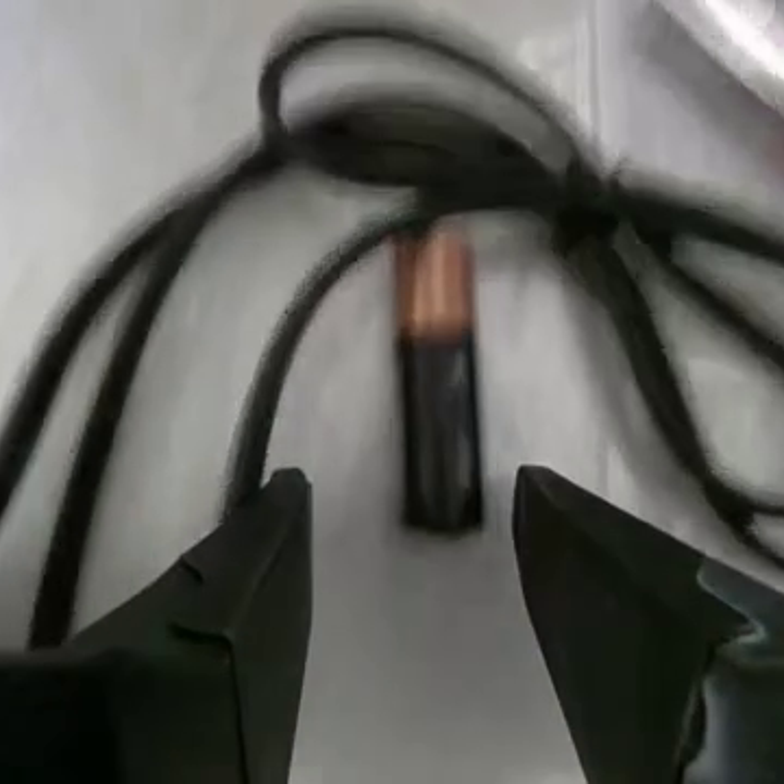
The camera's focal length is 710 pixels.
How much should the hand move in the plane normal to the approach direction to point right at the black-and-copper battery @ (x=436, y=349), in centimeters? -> Move 0.2 cm to the right and 2.1 cm up to align with the black-and-copper battery @ (x=436, y=349).
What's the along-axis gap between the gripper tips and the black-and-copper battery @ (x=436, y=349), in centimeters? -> 1.7 cm.
